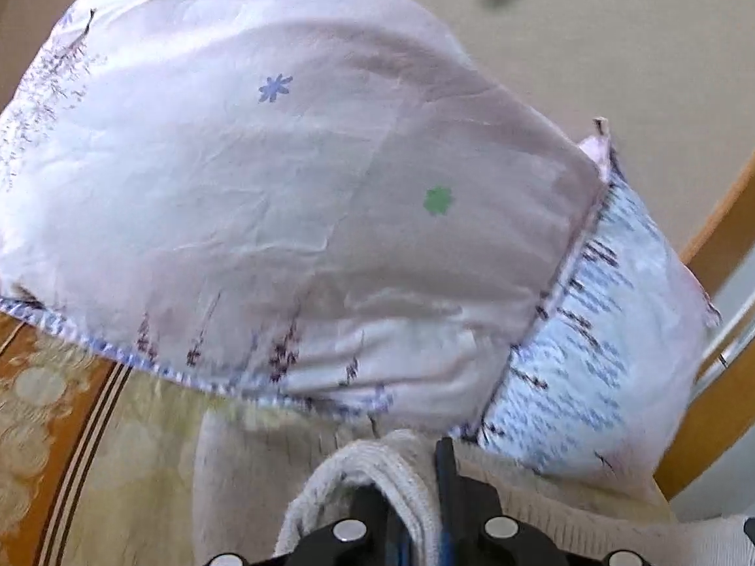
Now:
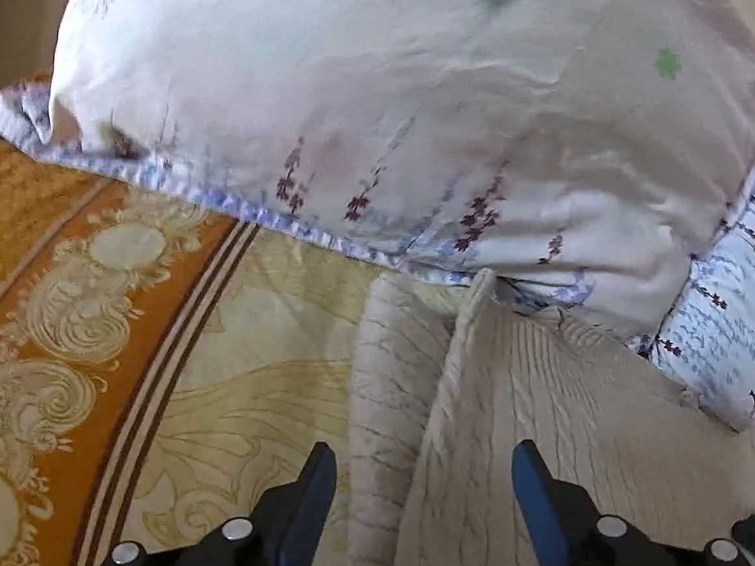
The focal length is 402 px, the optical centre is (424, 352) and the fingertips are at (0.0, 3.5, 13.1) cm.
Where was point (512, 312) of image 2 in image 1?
[330, 423]
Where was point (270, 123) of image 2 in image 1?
[125, 301]
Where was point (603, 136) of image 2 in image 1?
[378, 278]
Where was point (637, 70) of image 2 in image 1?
[405, 216]
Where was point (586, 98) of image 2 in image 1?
[354, 253]
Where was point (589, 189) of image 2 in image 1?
[376, 319]
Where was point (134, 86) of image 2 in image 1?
[34, 262]
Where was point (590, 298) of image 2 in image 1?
[393, 406]
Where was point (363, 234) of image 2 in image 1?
[202, 374]
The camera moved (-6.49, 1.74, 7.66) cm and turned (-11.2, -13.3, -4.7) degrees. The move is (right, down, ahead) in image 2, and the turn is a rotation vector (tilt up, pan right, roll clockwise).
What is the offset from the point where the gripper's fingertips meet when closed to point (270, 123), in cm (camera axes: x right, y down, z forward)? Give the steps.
Same point in image 1: (125, 301)
Lens distortion: too large to triangulate
Estimated depth ≈ 15.7 cm
Right of the camera ≈ -7.3 cm
Down from the camera ≈ -10.8 cm
From the fingertips = (right, down, depth) - fingertips = (-7.3, -10.8, 15.7) - (0.0, 3.5, 13.1) = (-7.3, -14.3, 2.6) cm
Between the fingers? no
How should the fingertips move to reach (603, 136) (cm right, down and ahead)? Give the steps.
Same point in image 1: (378, 278)
Lens distortion: too large to triangulate
Estimated depth ≈ 19.1 cm
Right of the camera ≈ 10.3 cm
Down from the camera ≈ -12.5 cm
From the fingertips = (right, down, depth) - fingertips = (10.3, -12.5, 19.1) - (0.0, 3.5, 13.1) = (10.3, -16.0, 6.0) cm
Between the fingers? no
